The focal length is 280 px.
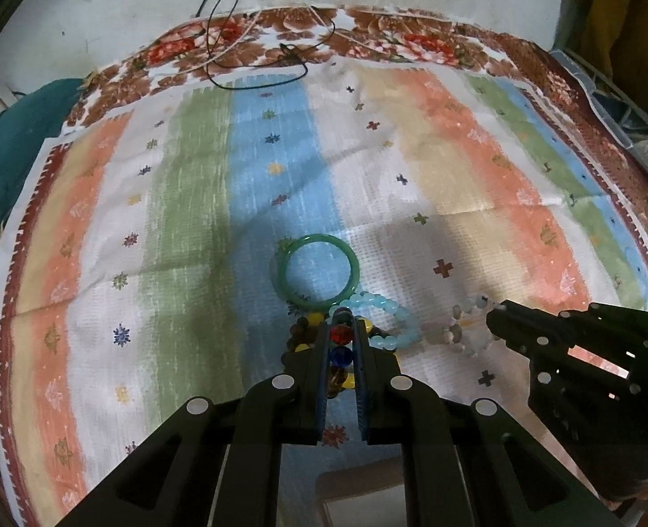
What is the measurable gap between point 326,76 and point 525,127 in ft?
1.40

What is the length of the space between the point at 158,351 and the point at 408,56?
73.1cm

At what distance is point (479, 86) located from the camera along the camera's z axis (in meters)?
0.47

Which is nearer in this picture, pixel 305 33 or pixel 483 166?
pixel 483 166

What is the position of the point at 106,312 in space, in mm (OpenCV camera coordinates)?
(-232, 51, 222)

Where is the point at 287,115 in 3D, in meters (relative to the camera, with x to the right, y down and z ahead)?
(-0.057, -0.219, 0.364)

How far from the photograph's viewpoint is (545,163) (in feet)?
1.18

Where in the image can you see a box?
[363,501]

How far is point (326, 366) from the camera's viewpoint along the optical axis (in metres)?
0.09

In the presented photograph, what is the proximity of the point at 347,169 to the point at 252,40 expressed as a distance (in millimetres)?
525

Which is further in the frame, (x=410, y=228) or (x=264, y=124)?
(x=264, y=124)

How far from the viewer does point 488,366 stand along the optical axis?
20.6 centimetres

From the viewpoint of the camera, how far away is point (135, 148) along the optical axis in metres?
0.34

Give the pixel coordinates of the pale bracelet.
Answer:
(459,333)

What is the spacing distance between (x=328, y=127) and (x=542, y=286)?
0.35 metres

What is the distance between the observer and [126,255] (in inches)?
10.01

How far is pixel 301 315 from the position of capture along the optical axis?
0.773ft

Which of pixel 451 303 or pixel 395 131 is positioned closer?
pixel 451 303

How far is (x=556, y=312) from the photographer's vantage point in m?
0.23
